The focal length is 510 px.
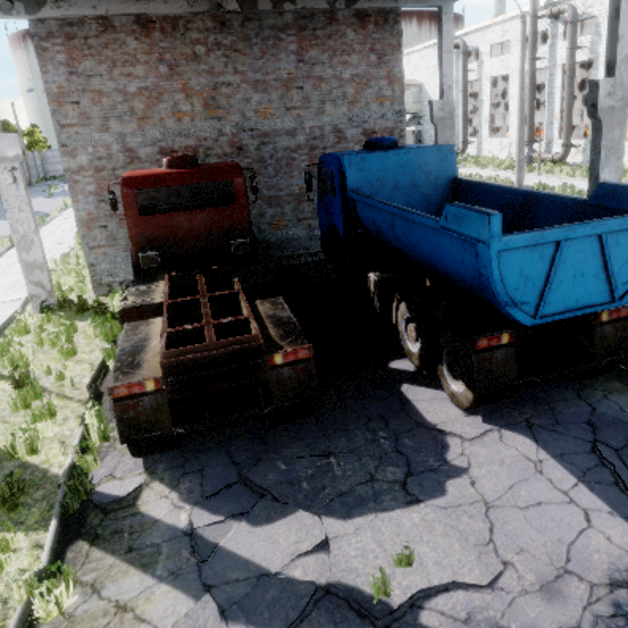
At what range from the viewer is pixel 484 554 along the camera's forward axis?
550 centimetres

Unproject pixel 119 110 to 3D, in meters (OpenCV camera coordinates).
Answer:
(-5.50, -5.85, 14.39)

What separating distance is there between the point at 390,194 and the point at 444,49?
277 inches

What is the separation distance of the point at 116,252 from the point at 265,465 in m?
10.8

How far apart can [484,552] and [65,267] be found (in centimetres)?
1701

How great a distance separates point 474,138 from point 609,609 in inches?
1853

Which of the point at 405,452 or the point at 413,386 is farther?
the point at 413,386

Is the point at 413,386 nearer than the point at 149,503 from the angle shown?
No

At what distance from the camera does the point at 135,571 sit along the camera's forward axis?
5.90 m

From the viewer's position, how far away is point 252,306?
9260mm

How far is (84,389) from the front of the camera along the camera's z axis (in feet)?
33.2

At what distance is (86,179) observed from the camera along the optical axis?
583 inches

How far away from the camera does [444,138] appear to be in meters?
16.2

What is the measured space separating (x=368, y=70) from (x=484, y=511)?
13.9m

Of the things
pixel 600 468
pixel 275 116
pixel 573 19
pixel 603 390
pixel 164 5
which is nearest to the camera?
pixel 600 468

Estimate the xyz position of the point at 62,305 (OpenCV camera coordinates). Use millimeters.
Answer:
(-7122, -308, 14875)

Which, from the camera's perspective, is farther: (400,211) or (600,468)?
(400,211)

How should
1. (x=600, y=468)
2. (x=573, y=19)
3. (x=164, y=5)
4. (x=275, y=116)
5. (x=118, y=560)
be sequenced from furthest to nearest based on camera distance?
1. (x=573, y=19)
2. (x=275, y=116)
3. (x=164, y=5)
4. (x=600, y=468)
5. (x=118, y=560)

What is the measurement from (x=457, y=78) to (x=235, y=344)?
158 feet

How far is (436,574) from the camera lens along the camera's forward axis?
5.29 meters

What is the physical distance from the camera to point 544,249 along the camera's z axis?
6455mm

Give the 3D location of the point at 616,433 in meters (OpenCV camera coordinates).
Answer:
(4.26, 1.66, 7.04)

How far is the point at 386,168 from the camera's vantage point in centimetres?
1145
